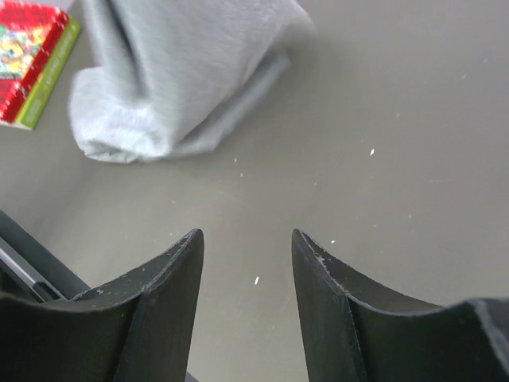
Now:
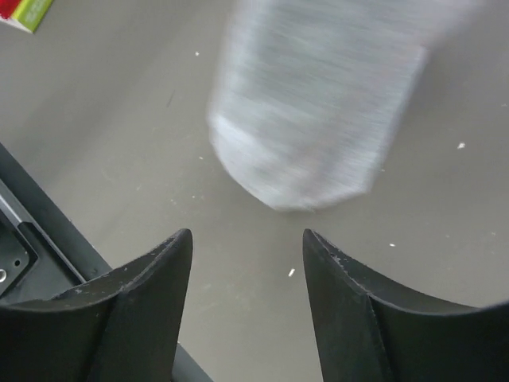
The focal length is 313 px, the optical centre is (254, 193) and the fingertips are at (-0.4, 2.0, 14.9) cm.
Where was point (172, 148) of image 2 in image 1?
[149, 198]
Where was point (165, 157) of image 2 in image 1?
[144, 207]
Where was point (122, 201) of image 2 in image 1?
[115, 249]
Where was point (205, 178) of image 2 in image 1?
[178, 217]
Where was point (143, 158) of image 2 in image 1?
[127, 212]
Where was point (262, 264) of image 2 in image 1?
[233, 278]
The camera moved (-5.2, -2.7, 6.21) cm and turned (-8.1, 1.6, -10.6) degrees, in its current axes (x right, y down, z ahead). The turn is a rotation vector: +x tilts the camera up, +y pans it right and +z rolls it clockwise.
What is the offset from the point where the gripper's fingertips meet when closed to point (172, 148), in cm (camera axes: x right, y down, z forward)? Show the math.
Match in image 1: (149, 198)
Lens distortion: small
With the camera's turn undone = (149, 198) rotated by (8.1, -1.6, 10.6) degrees = (143, 133)
Shift in x = 143 - 172 = -29 px
Pixels from centre = 143 - 254 = -111 px
Depth = (focal length * move right - pixels from centre * move ahead) / shift = (313 * (-5.2) - (-111) * 6.21) / (-29) = (-1627.6 - (-689.31)) / (-29) = -938.29 / (-29) = 32.4 cm
Right of the camera = (x - centre x) * depth / focal length = (172 - 254) * 32.4 / 313 = -8.5 cm
Down from the camera = (y - centre y) * depth / focal length = (148 - 193) * 32.4 / 313 = -4.7 cm
From the fingertips = (right, down, depth) - fingertips = (-8.5, -4.7, 32.4) - (-0.4, 2.0, 14.9) = (-8.1, -6.7, 17.5) cm
Is that point where the fingertips would close? no
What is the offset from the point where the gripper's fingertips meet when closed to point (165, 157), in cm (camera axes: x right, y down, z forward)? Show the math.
Match in image 1: (144, 207)
Lens distortion: small
With the camera's turn undone = (144, 207) rotated by (8.1, -1.6, 10.6) degrees = (137, 141)
Shift in x = 137 - 165 = -28 px
Pixels from centre = 137 - 254 = -117 px
Depth = (focal length * move right - pixels from centre * move ahead) / shift = (313 * (-5.2) - (-117) * 6.21) / (-28) = (-1627.6 - (-726.57)) / (-28) = -901.03 / (-28) = 32.2 cm
Right of the camera = (x - centre x) * depth / focal length = (165 - 254) * 32.2 / 313 = -9.2 cm
Down from the camera = (y - centre y) * depth / focal length = (157 - 193) * 32.2 / 313 = -3.7 cm
From the fingertips = (right, down, depth) - fingertips = (-9.2, -3.7, 32.2) - (-0.4, 2.0, 14.9) = (-8.8, -5.7, 17.3) cm
Is that point where the fingertips would close? no
